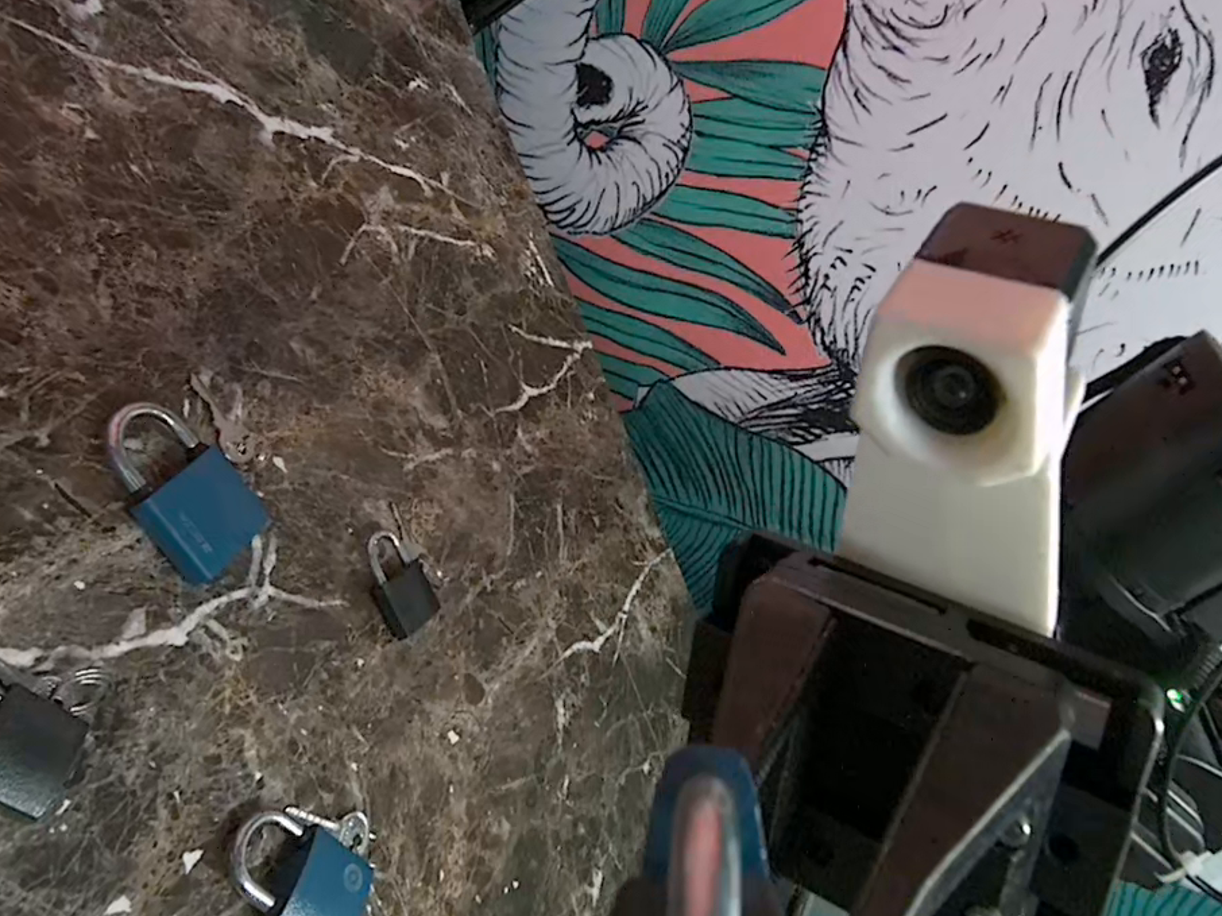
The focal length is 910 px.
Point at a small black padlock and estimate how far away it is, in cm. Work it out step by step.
Location: (406, 592)
Endpoints: (376, 535), (422, 628)
Span in pixels = √((422 - 376)² + (628 - 535)²) = 104 px
Real span ≈ 5.1 cm
Depth = focal length · real span / span in pixels = 910 · 5.1 / 104 = 44.6 cm
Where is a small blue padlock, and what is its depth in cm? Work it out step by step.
Location: (198, 514)
Endpoints: (116, 412), (238, 557)
Span in pixels = √((238 - 116)² + (557 - 412)²) = 189 px
Real span ≈ 7.4 cm
Depth = focal length · real span / span in pixels = 910 · 7.4 / 189 = 35.6 cm
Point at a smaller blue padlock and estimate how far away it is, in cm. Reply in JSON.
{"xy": [316, 891], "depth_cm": 35.7}
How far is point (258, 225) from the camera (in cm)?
47.4
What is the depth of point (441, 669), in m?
0.48
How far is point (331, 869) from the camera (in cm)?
36.7
